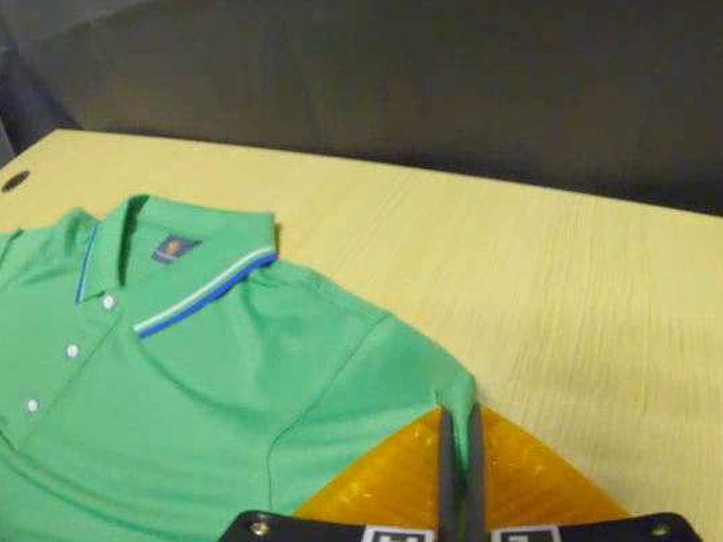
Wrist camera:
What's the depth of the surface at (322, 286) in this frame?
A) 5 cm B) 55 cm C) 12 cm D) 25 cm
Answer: D)
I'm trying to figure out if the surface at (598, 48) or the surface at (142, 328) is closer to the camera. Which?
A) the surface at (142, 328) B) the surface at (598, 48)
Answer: B)
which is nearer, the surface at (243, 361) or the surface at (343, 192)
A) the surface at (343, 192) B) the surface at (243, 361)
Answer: B)
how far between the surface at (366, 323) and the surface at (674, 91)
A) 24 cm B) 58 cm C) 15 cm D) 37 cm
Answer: A)
